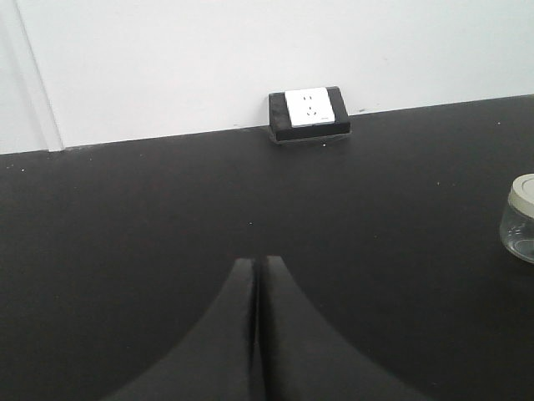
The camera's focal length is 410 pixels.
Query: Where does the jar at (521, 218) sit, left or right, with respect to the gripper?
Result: Right
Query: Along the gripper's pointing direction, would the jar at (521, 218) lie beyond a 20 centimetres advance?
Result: Yep
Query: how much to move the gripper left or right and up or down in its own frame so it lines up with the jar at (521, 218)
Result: Right: 28.5 centimetres, then down: 12.7 centimetres
